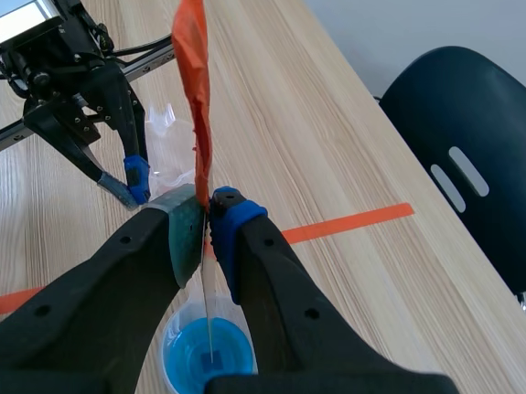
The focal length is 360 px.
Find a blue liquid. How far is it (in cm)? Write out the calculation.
Pixel: (190, 367)
Endpoints: (170, 381), (242, 333)
Size in pixels = √((242 − 170)² + (381 − 333)²) = 87 px
Physical size ≈ 8.1 cm
Depth = focal length × physical size / size in pixels = 360 × 8.1 / 87 = 33.5 cm
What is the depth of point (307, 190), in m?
0.507
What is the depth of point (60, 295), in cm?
6.7
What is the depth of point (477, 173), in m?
0.647
